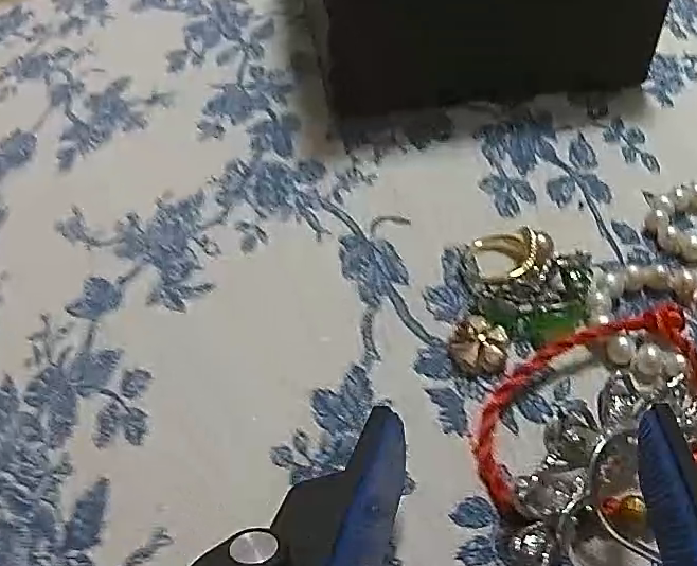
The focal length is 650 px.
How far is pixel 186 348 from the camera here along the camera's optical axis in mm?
169

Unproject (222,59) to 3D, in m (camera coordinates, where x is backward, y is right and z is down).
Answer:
(-0.257, -0.056, -0.090)

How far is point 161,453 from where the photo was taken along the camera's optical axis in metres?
0.151

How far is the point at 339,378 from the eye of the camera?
16.1 cm

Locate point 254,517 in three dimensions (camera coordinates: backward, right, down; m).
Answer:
(-0.139, -0.023, 0.052)

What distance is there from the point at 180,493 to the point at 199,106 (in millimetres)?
147

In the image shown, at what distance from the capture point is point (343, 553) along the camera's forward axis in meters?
0.086

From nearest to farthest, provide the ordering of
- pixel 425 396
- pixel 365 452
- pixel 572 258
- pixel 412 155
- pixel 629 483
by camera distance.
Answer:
pixel 365 452, pixel 629 483, pixel 425 396, pixel 572 258, pixel 412 155

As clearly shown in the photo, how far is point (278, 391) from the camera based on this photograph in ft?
0.524

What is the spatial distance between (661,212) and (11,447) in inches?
7.87

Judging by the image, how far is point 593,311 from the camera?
164mm

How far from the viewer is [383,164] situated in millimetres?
210

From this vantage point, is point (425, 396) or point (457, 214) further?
point (457, 214)

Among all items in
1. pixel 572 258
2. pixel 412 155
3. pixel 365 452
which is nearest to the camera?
pixel 365 452

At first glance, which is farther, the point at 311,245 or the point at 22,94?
the point at 22,94

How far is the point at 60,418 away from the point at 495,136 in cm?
16.5

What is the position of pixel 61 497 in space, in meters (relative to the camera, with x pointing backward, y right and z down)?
(-0.144, -0.073, 0.051)

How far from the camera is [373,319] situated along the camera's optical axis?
0.172 meters

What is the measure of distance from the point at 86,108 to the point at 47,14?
11.1 cm

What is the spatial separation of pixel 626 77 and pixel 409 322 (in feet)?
0.465

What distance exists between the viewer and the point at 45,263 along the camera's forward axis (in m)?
0.192

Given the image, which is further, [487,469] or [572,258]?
[572,258]

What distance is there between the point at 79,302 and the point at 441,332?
0.105 meters
